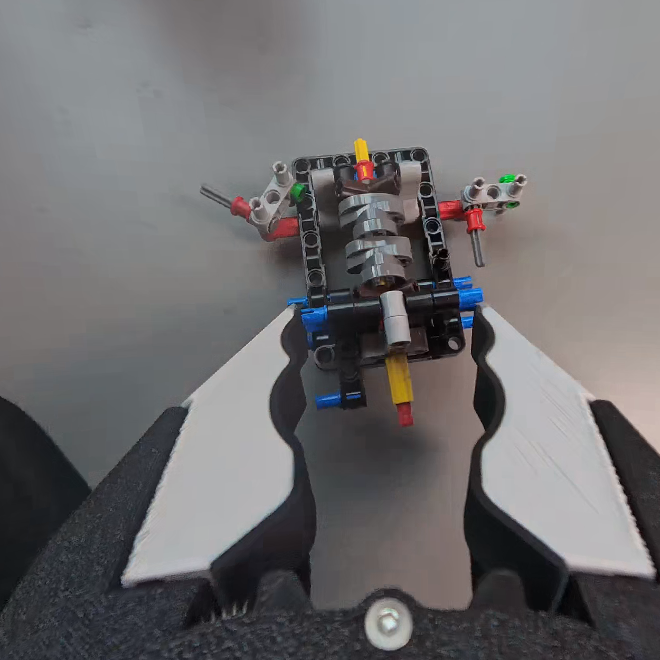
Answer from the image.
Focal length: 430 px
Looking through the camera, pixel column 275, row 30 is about 20 cm away.
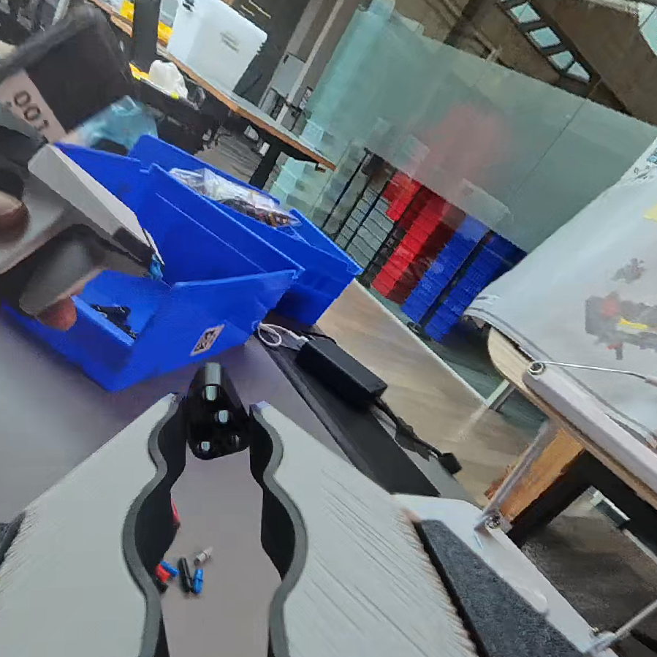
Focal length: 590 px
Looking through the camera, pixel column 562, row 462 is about 259 cm away.
